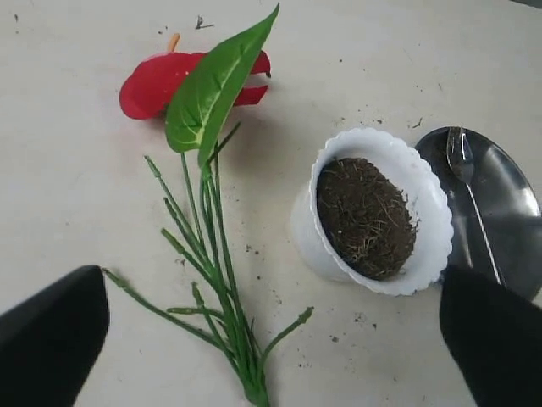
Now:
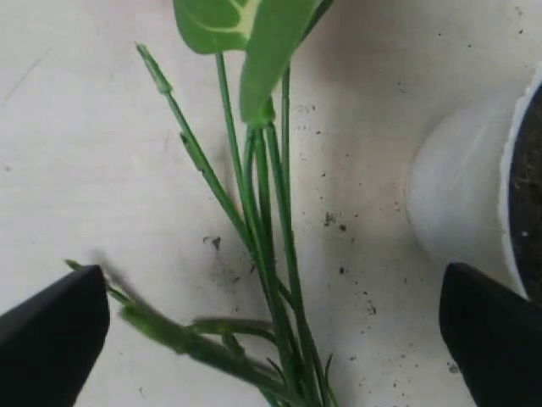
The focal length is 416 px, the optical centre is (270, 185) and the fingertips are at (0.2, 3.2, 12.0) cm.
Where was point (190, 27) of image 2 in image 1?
[172, 141]
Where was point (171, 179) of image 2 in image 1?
[157, 227]
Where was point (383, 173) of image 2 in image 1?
[276, 221]
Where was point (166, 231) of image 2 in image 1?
[154, 256]
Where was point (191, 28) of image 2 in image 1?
[173, 142]
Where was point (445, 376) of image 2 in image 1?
[329, 344]
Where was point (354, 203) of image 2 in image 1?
[262, 238]
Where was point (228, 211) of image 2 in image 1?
[189, 242]
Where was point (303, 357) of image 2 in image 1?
[239, 323]
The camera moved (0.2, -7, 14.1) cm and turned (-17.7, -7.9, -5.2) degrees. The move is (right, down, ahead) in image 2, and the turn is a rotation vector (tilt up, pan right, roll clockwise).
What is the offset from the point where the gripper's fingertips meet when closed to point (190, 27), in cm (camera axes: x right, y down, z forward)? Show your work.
Same point in image 1: (172, 141)
Lens distortion: too large to triangulate
Estimated depth ≈ 10.8 cm
Right of the camera = (x - centre x) * depth / focal length = (190 - 270) * 10.8 / 416 = -2.1 cm
Down from the camera = (y - centre y) * depth / focal length = (27 - 185) * 10.8 / 416 = -4.1 cm
From the fingertips = (right, down, depth) - fingertips = (-2.1, -4.1, 10.8) - (0.2, 3.2, 12.0) = (-2.3, -7.3, -1.2) cm
Would the fingertips close on that exact spot? no
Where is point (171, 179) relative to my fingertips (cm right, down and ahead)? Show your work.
Same point in image 1: (157, 227)
Lens distortion: small
Corrected for the turn = (157, 227) rotated by (17.7, 7.9, 5.2) degrees = (218, 90)
Disparity in y = 90 - 179 = -89 px
Pixels from centre = 90 - 185 = -95 px
Depth = (focal length * move down - pixels from centre * move ahead) / disparity = (416 * (-7) - (-95) * 14.1) / (-89) = (-2912 - (-1339.5)) / (-89) = -1572.5 / (-89) = 17.7 cm
Right of the camera = (x - centre x) * depth / focal length = (171 - 270) * 17.7 / 416 = -4.2 cm
Down from the camera = (y - centre y) * depth / focal length = (179 - 185) * 17.7 / 416 = -0.3 cm
From the fingertips = (right, down, depth) - fingertips = (-4.2, -0.3, 17.7) - (0.2, 3.2, 12.0) = (-4.4, -3.5, 5.7) cm
Would the fingertips close on that exact spot? no
